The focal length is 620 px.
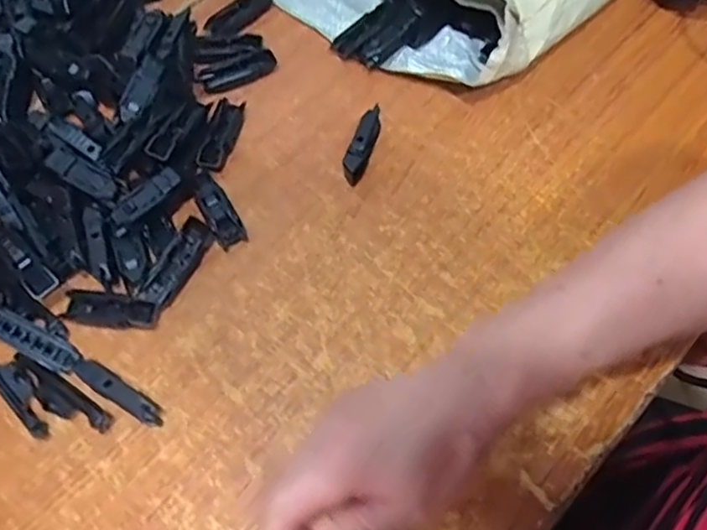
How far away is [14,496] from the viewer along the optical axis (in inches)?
15.21

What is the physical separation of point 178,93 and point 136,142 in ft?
0.20

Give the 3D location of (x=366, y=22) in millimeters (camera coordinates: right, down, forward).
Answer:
(11, -211, 542)

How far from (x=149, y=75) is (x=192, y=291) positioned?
0.591 ft

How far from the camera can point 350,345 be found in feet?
1.39

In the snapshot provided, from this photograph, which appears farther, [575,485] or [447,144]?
[447,144]

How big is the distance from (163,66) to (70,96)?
85mm

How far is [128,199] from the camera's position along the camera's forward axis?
0.45 meters

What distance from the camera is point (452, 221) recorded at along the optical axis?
1.518 ft

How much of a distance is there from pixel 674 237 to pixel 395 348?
0.616 feet

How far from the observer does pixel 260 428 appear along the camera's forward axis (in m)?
0.40

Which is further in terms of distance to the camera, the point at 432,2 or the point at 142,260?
the point at 432,2

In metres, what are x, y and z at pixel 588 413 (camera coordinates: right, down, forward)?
(0.149, 0.094, 0.394)

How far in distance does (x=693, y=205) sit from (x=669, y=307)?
5.1cm

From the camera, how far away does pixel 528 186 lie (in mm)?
472

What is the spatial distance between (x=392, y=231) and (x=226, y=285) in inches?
5.03

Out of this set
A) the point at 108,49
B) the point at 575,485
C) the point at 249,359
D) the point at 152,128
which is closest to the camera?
the point at 575,485

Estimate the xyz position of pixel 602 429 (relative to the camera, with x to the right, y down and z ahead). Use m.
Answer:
(0.157, 0.104, 0.391)

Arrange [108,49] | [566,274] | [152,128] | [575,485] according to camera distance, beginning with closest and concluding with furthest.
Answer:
1. [566,274]
2. [575,485]
3. [152,128]
4. [108,49]

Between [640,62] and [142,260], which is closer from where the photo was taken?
[142,260]

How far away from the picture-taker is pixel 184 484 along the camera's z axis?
1.268ft

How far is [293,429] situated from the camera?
397 millimetres

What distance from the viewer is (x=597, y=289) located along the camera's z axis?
305mm
